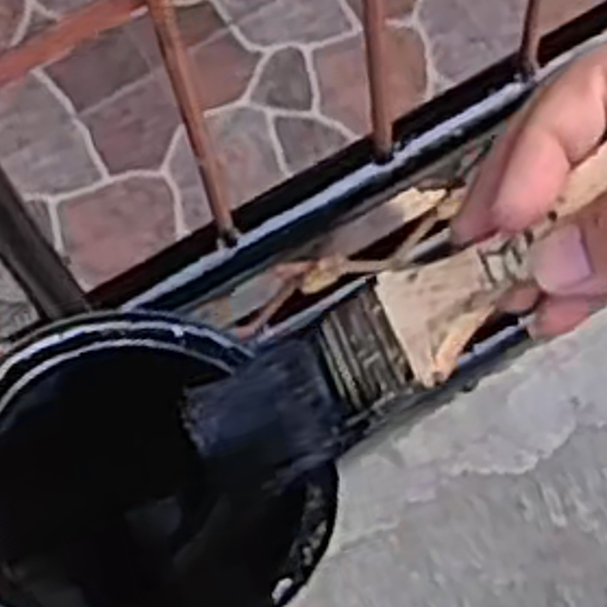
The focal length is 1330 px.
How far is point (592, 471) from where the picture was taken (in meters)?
1.70

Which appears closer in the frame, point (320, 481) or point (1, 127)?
point (320, 481)

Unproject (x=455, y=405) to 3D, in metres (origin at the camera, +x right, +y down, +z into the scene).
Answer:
(0.193, 0.130, 1.669)

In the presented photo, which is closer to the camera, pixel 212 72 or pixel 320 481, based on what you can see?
pixel 320 481

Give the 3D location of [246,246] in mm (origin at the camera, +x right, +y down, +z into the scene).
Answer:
(-38, -38, 905)

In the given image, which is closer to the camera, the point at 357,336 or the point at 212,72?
the point at 357,336

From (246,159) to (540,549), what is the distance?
25.01 inches

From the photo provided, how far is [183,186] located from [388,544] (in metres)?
0.53

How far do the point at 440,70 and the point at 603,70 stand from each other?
145.8 centimetres

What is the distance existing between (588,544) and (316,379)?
143.3 cm

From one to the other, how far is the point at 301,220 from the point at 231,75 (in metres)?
0.94

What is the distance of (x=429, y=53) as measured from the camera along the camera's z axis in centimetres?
173.8

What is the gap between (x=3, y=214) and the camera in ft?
2.34

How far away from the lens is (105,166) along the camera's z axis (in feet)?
5.67

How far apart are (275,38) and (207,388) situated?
147.5cm

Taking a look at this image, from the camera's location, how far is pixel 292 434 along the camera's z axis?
0.35 metres

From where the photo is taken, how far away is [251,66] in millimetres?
1790

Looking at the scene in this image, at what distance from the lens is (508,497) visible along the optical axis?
66.10 inches

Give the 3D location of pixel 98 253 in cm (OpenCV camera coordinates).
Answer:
(-26.2, -6.4, 172.3)

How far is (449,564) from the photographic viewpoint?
5.473ft

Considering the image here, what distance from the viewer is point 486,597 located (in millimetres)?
1677
